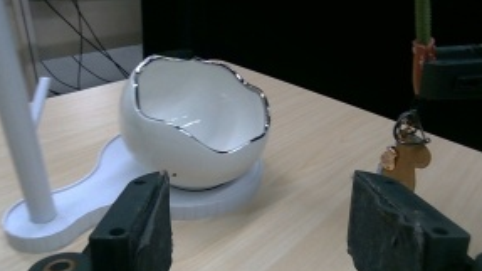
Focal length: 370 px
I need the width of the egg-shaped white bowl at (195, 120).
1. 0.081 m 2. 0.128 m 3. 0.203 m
2
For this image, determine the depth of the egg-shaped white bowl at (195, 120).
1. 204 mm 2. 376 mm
2
